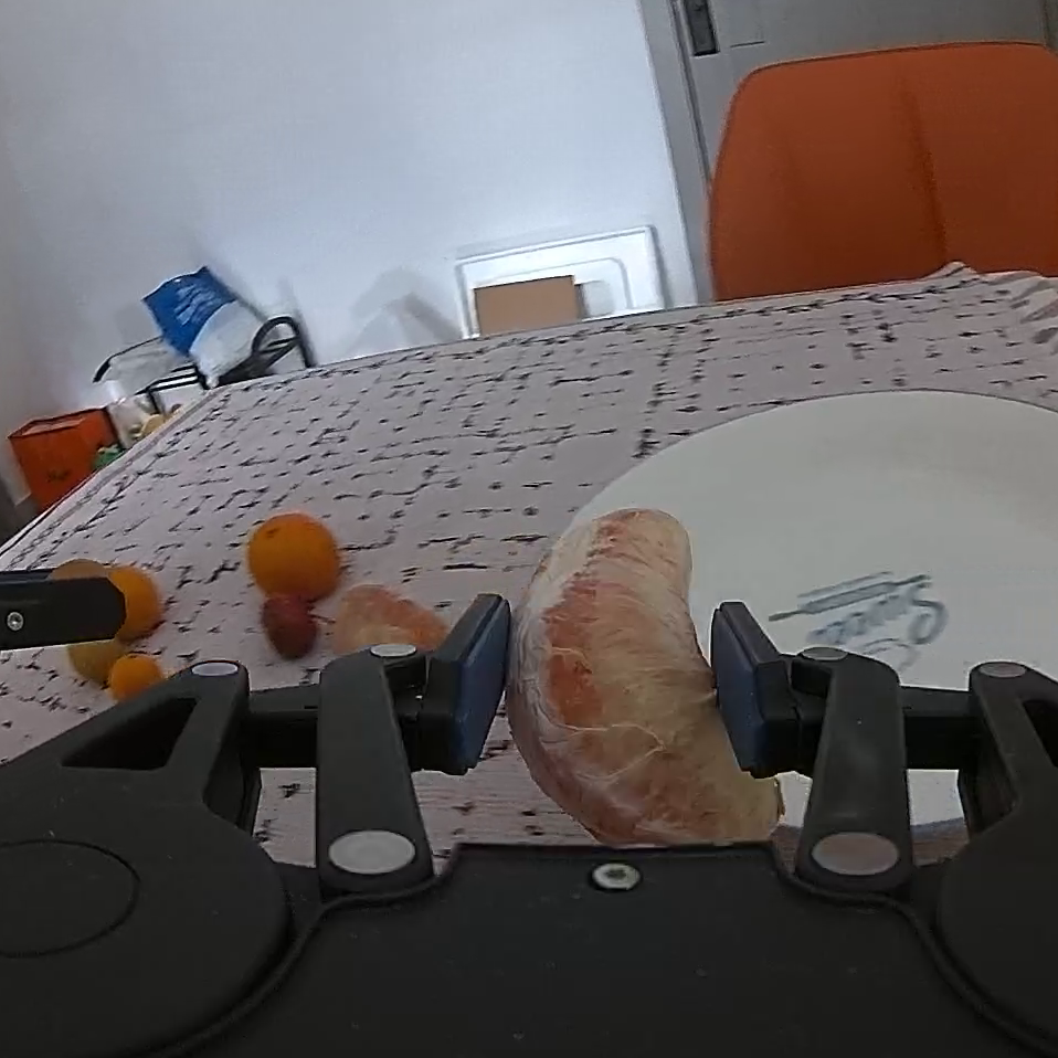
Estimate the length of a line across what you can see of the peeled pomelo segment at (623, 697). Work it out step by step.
Real span ≈ 3.0 cm
Opposite edges: (514, 736), (708, 667)
Span in the image = √((708 − 514)² + (736 − 667)²) = 206 px
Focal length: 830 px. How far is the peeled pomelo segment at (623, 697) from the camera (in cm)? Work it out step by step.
Distance from the camera = focal length × real span / span in the image = 830 × 3.0 / 206 = 12.1 cm
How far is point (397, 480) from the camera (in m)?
0.41
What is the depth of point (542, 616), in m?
0.12
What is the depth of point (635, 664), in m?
0.11
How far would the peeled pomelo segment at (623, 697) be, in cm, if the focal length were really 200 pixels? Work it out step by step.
Distance from the camera = focal length × real span / span in the image = 200 × 3.0 / 206 = 2.9 cm
